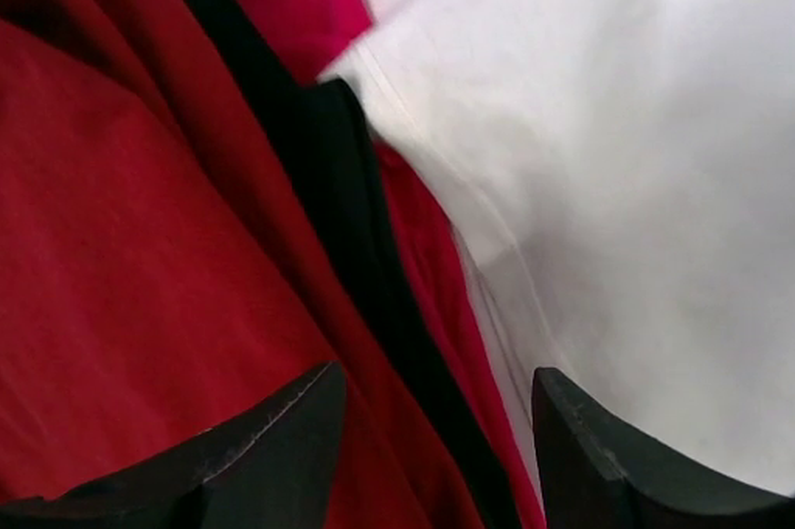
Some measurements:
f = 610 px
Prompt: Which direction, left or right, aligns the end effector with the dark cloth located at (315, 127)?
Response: Left.

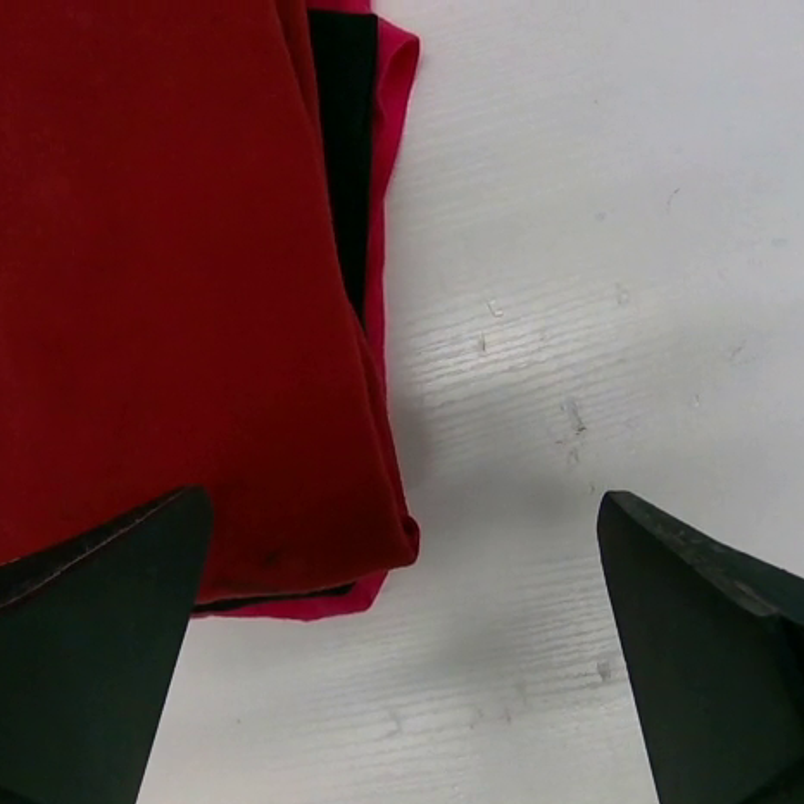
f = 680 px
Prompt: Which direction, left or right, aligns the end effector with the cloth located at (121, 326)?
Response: Left.

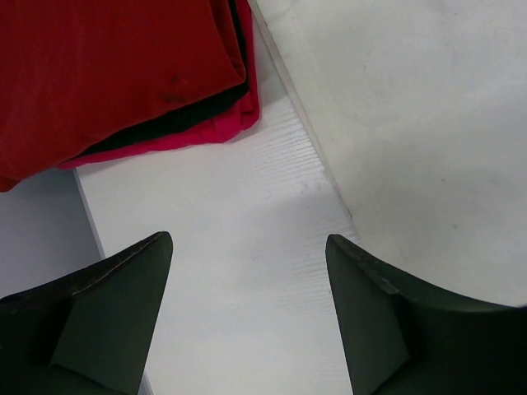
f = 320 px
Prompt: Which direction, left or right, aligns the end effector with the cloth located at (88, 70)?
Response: Left.

